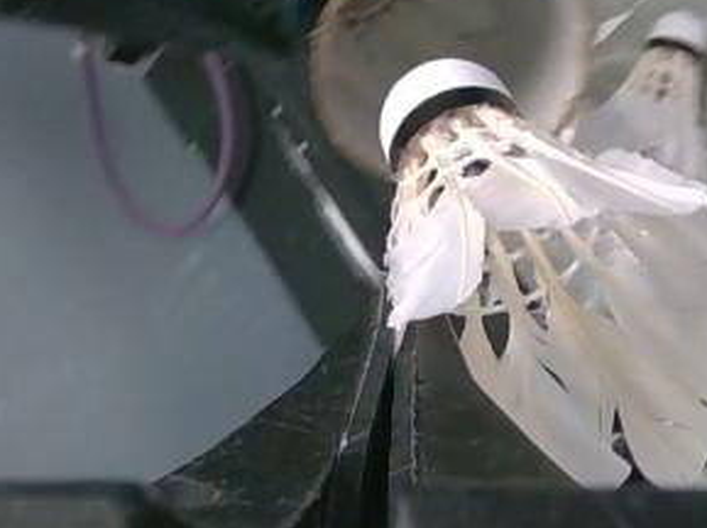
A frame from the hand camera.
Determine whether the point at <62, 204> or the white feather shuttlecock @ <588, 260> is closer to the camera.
the white feather shuttlecock @ <588, 260>
